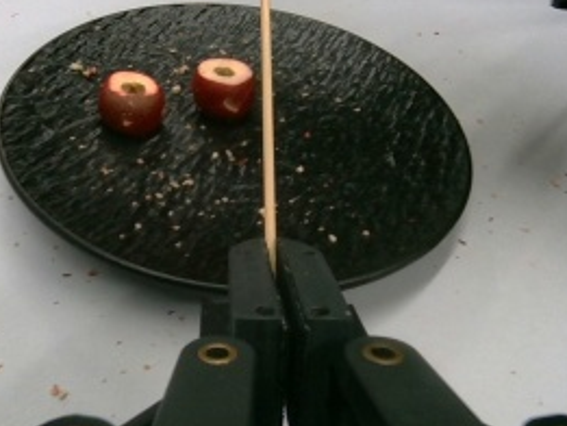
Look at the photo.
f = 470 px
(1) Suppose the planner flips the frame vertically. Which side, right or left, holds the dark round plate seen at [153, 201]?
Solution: Left.
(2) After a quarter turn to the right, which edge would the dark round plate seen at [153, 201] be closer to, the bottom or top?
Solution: Top.
